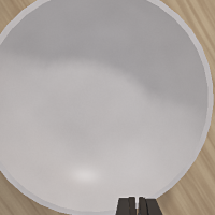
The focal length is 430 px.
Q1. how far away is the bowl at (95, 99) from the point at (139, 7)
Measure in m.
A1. About 0.060 metres, straight-line.

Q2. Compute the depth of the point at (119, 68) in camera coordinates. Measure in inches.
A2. The depth is 10.0 inches.

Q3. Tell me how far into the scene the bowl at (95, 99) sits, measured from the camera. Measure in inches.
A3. I'd say 10.0 inches.

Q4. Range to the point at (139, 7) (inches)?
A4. Approximately 9.0 inches.

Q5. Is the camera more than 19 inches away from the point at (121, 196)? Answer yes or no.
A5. no

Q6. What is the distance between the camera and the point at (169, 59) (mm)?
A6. It's about 247 millimetres away.

